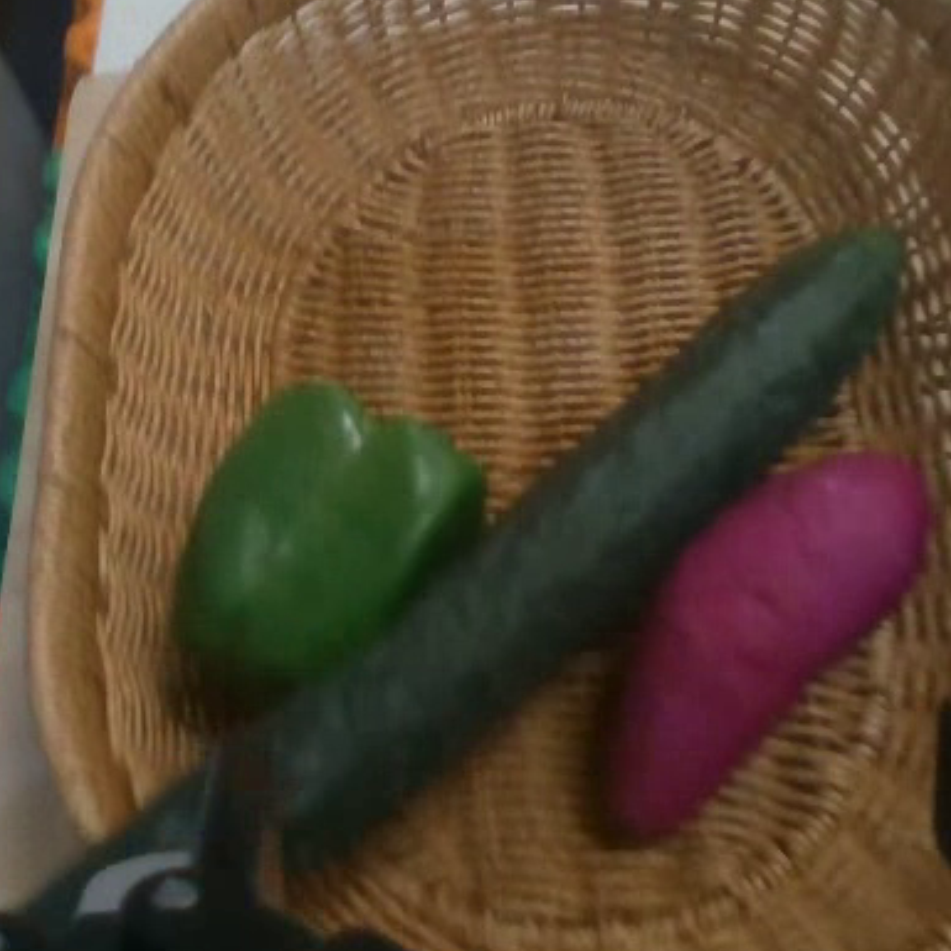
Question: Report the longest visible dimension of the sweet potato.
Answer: 102 mm

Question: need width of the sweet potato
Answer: 41 mm

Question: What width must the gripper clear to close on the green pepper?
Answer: 80 mm

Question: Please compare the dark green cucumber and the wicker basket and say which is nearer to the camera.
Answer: the dark green cucumber

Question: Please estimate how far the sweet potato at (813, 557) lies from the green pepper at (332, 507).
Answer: 114 mm

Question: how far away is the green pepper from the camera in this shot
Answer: 366 mm

